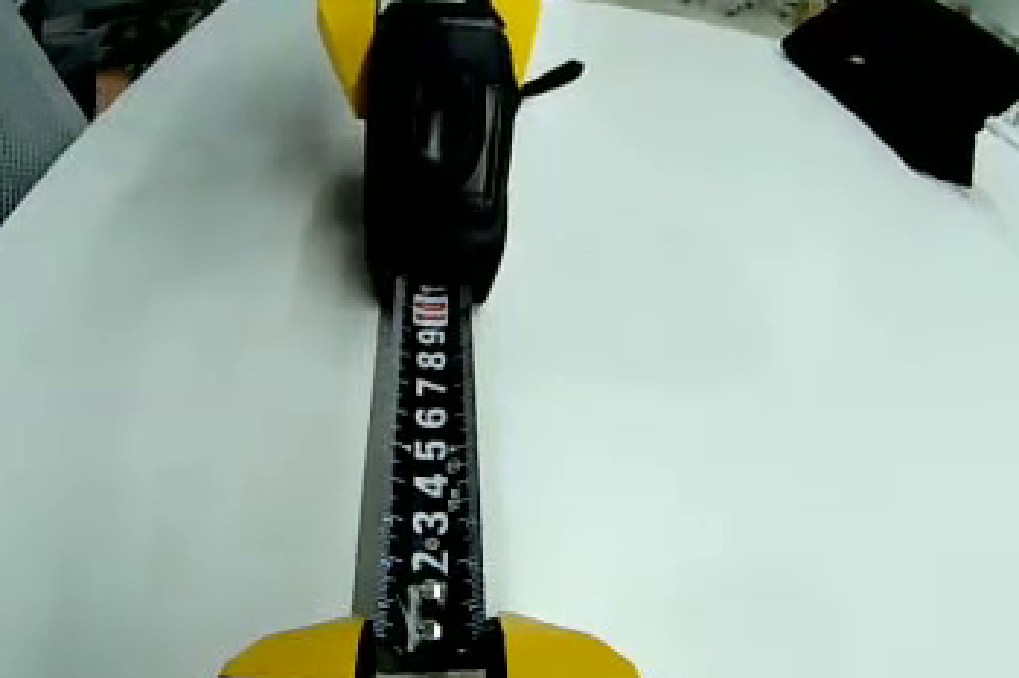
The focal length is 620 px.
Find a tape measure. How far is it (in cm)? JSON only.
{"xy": [429, 595], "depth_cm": 12.1}
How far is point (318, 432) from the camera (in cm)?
16.7
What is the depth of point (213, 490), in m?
0.151
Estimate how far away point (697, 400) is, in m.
0.181
